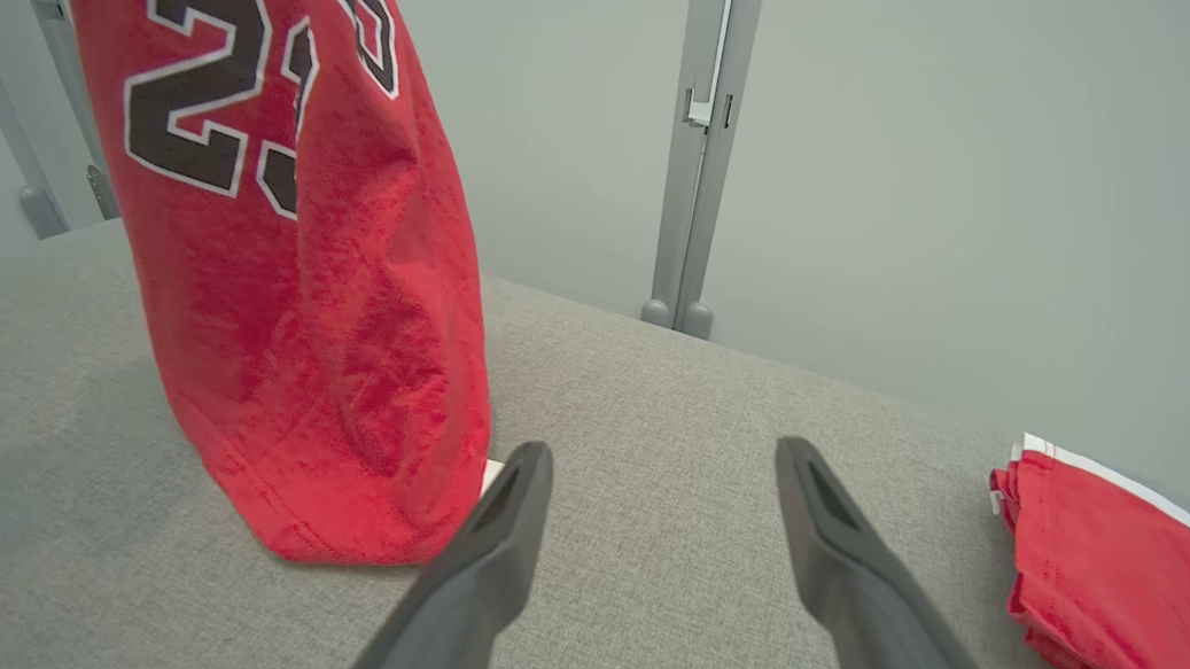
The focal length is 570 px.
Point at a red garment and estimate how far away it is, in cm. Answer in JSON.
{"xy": [313, 300], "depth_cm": 22.0}
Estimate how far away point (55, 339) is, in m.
0.35
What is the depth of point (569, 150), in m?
0.69
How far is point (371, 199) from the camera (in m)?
0.21
